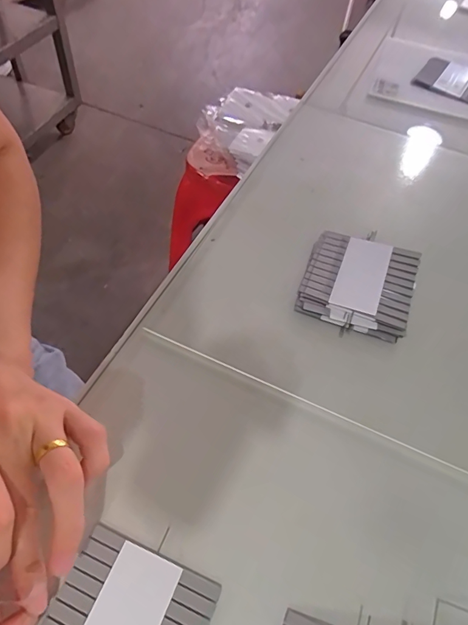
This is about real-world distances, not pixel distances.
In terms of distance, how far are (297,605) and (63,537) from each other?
5.05 inches

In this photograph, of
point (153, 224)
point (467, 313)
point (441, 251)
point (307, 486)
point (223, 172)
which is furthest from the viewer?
point (153, 224)

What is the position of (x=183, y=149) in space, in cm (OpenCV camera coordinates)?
(-19.8, -63.4, 166.7)

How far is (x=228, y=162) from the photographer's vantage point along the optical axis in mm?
904

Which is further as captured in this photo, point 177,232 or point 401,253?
point 177,232

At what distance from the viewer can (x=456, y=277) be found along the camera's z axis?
1.397ft

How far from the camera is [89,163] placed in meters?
1.634

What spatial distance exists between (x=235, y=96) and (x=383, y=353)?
0.790 metres

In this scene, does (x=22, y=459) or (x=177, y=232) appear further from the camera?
(x=177, y=232)

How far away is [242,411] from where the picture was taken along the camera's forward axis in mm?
281

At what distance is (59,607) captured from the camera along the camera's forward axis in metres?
0.210

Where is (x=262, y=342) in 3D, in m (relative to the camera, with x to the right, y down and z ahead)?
(0.020, 0.022, 0.308)

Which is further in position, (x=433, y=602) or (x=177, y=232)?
(x=177, y=232)

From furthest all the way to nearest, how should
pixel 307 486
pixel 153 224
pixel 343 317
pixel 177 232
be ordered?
pixel 153 224 → pixel 177 232 → pixel 343 317 → pixel 307 486

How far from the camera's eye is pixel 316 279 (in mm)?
338

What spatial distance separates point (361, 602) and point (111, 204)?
1.480 m

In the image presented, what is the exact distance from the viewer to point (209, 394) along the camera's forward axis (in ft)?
0.944

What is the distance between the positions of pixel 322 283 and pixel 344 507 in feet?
0.530

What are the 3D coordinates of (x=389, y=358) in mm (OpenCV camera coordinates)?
(117, 35, 322)

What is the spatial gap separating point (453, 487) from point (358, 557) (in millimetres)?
78

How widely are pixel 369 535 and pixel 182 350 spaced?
166 mm

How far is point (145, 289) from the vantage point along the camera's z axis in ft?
4.208

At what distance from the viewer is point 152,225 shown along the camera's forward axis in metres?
1.432
